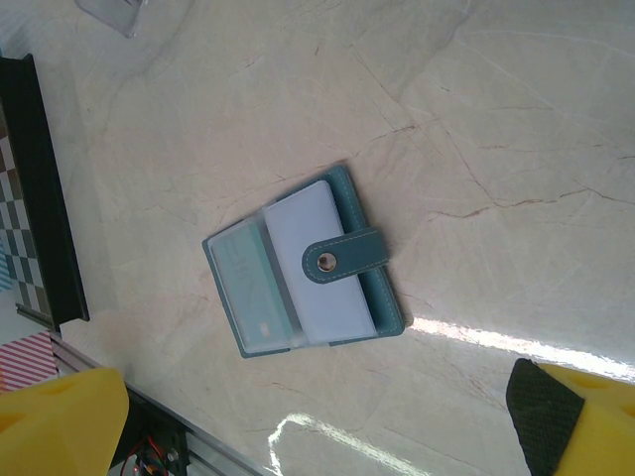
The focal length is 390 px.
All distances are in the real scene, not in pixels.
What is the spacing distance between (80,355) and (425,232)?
23.90 inches

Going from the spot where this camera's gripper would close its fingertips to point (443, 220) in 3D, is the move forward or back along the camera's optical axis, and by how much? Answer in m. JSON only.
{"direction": "forward", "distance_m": 0.107}

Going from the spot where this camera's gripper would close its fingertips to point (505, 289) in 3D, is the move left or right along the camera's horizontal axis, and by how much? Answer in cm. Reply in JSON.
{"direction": "right", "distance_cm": 9.1}

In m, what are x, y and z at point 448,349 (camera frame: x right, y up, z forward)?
(0.074, -0.060, 0.212)

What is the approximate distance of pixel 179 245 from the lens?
361 mm

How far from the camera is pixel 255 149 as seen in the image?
27.4 cm

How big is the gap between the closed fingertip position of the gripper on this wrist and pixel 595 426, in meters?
0.054

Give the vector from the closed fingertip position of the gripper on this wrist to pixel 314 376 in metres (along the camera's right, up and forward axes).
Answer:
(-0.001, -0.064, 0.189)

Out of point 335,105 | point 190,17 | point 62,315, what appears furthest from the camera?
point 62,315

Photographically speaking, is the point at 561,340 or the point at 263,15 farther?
the point at 263,15

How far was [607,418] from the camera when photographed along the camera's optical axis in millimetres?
63

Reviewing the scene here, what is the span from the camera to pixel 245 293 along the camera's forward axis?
0.295 m

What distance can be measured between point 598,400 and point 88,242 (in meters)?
0.542

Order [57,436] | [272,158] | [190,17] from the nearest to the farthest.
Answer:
[57,436] < [272,158] < [190,17]

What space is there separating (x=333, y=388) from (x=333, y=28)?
0.752 ft

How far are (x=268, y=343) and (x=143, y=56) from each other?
0.268 metres

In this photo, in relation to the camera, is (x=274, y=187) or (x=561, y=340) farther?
(x=274, y=187)

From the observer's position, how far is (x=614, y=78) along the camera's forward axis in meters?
0.147

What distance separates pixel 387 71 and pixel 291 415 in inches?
10.09

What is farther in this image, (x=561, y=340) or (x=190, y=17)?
(x=190, y=17)

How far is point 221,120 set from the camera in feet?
0.951

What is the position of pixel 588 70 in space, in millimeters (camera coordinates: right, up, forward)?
(108, 66, 151)

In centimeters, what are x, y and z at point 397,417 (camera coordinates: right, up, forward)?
(5.3, -11.2, 24.3)

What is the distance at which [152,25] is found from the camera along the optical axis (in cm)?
32.0

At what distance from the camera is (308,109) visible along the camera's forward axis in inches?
9.40

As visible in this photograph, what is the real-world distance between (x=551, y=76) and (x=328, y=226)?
0.129m

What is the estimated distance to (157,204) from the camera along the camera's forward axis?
1.218 ft
